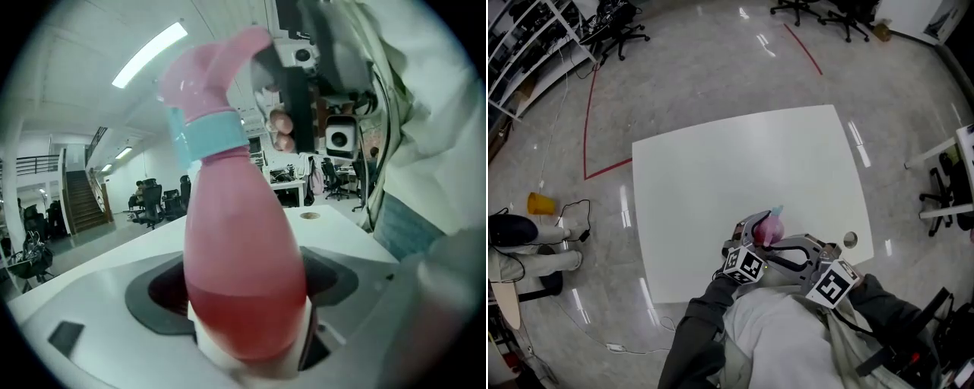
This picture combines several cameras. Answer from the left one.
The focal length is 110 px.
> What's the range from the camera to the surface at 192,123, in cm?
5.3 cm
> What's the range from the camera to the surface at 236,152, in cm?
6.3 cm
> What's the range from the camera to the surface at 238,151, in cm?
6.3 cm
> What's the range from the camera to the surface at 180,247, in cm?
27.6 cm
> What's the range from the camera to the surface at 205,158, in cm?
6.2 cm
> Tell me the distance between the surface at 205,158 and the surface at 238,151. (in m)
0.019 m
